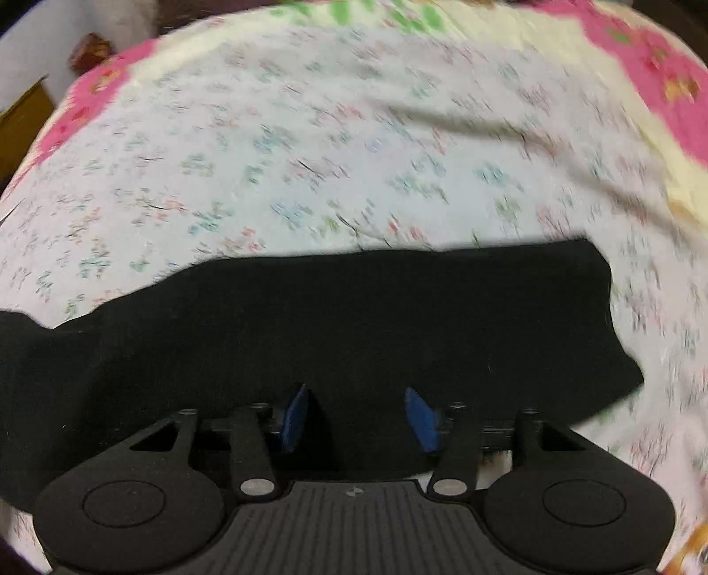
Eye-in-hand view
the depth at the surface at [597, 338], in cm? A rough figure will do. I'd say 19 cm.
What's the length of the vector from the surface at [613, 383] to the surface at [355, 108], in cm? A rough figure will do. I get 38 cm.
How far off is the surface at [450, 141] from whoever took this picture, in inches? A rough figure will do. That's 11 in.
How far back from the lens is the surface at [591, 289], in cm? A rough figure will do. Looks like 20 cm.
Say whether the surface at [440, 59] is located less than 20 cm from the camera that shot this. No.
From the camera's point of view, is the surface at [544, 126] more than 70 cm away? No.
